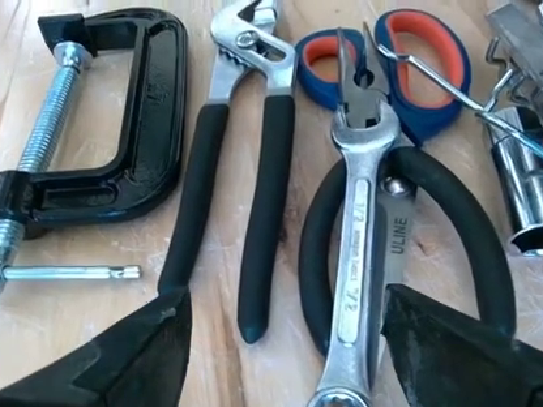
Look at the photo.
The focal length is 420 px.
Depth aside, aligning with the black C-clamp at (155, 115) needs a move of 2.2 in to the left and 1.5 in up.
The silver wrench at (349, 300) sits 1.4 in from the gripper's fingertips.
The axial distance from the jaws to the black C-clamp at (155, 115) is 4.5 in.
